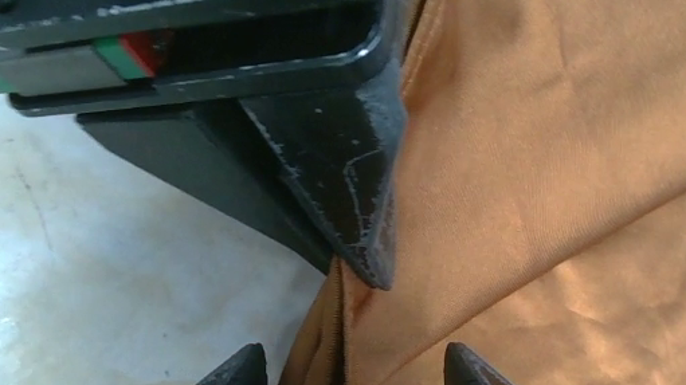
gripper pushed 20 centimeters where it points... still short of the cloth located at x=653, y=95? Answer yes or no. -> No.
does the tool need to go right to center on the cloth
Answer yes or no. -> Yes.
